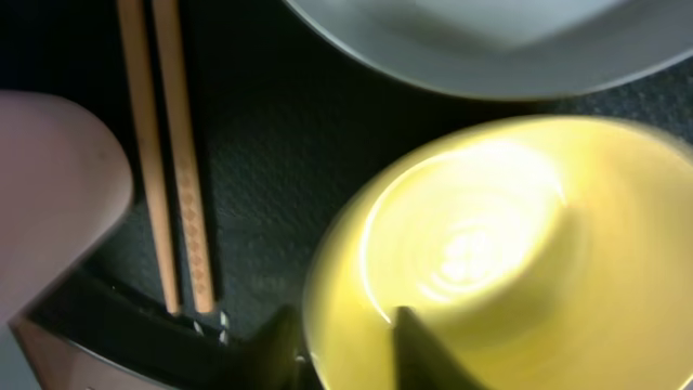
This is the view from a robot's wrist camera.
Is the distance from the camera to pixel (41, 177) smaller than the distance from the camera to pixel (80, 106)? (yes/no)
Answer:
Yes.
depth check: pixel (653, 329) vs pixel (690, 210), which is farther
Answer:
That's pixel (653, 329).
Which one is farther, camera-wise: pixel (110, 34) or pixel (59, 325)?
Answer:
Pixel (59, 325) is more distant.
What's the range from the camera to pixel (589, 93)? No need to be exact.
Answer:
It's 12 centimetres away.
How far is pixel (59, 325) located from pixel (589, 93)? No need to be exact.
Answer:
24 centimetres or so.
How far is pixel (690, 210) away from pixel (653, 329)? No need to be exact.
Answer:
It comes to 5 centimetres.
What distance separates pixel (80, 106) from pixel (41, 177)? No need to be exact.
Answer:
Somewhere around 5 centimetres.
